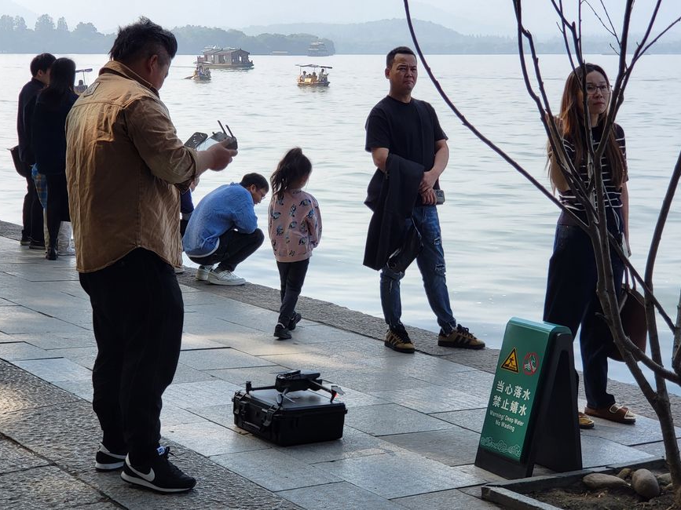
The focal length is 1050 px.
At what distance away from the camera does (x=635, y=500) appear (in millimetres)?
4288

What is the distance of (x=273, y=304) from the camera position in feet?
29.0

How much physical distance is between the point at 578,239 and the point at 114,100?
8.39 feet

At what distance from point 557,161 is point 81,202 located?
1.83 meters

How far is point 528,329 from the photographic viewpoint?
4609mm

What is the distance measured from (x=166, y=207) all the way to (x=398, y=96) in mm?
3233

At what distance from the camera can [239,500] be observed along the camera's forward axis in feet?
13.1

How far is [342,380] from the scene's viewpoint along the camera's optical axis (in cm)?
622

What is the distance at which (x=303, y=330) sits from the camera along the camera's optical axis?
7.78m

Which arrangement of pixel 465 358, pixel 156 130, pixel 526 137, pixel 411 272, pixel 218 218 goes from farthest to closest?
pixel 526 137 → pixel 411 272 → pixel 218 218 → pixel 465 358 → pixel 156 130

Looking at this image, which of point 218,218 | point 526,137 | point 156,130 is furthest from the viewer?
point 526,137

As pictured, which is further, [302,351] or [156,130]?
[302,351]

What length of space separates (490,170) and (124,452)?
94.1 ft

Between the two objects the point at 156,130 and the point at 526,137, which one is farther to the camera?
the point at 526,137

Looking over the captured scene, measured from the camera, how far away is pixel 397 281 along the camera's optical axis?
701 centimetres

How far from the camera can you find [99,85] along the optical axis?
13.1ft

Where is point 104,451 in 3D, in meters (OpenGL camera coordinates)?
(-0.96, -0.80, -4.25)

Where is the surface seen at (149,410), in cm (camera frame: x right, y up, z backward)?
(-73, -60, -401)

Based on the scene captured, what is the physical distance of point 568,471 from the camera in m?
4.58

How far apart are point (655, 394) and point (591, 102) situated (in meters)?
1.76

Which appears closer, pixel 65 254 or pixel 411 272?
pixel 65 254

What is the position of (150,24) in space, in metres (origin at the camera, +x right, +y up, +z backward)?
(-0.73, 0.88, -4.01)

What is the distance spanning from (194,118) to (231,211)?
39.2 meters
